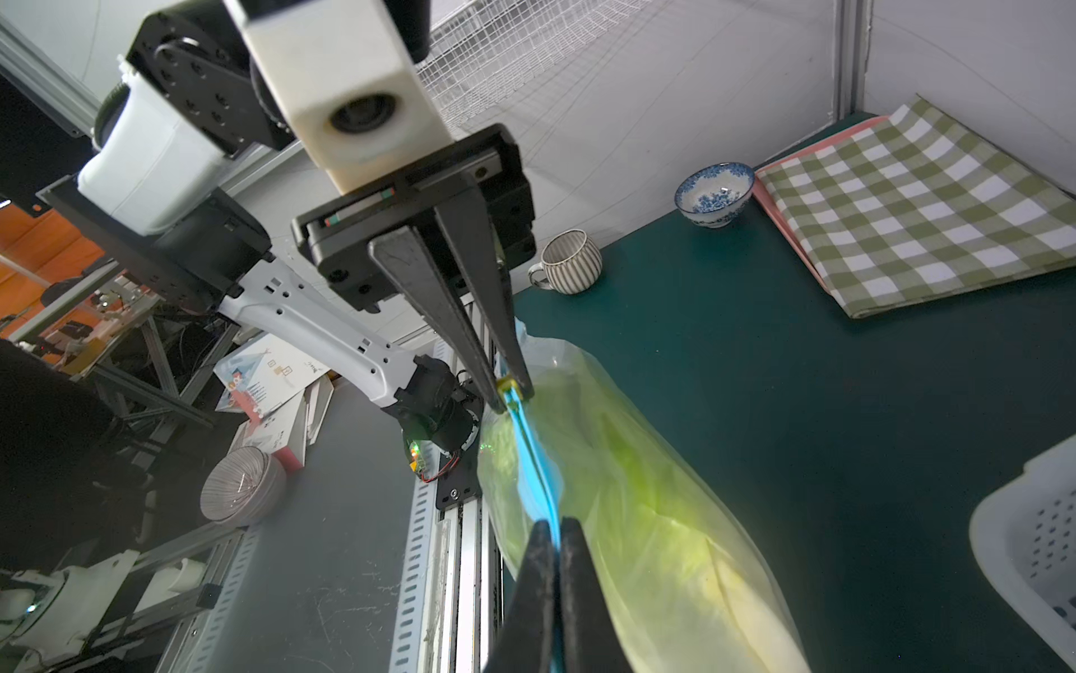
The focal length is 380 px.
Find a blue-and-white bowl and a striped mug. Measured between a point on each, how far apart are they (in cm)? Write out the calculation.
Blue-and-white bowl: at (723, 202), depth ≈ 62.9 cm
Striped mug: at (569, 264), depth ≈ 63.6 cm
Difference across the image ≈ 27.2 cm
Depth difference = 63.6 − 62.9 = 0.7 cm
Total distance = √(difference across the image² + depth difference²) = √(27.2² + 0.7²) = 27.2 cm
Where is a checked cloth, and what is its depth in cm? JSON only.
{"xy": [921, 218], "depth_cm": 47.5}
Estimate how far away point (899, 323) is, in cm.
41.7
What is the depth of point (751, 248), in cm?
58.0
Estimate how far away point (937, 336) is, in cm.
39.3
